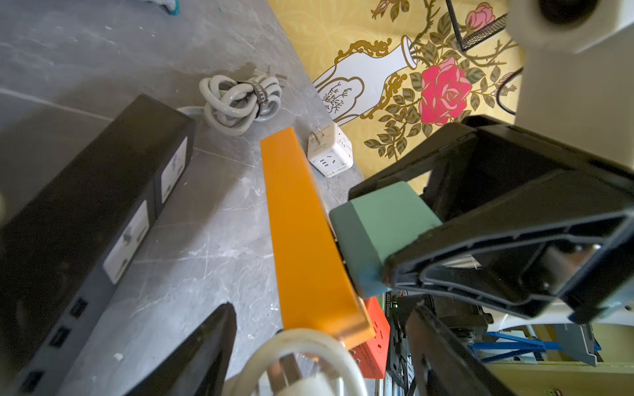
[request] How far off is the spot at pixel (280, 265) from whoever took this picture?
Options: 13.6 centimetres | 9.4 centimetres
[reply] 9.4 centimetres
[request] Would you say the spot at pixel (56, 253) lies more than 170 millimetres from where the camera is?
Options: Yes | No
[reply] No
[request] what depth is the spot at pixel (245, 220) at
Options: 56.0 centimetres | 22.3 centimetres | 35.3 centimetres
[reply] 22.3 centimetres
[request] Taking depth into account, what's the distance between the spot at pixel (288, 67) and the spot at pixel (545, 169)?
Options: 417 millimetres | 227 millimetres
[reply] 417 millimetres
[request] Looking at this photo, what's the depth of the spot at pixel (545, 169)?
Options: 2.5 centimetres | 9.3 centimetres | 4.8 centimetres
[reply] 9.3 centimetres
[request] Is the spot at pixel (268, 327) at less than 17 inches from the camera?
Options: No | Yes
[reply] Yes
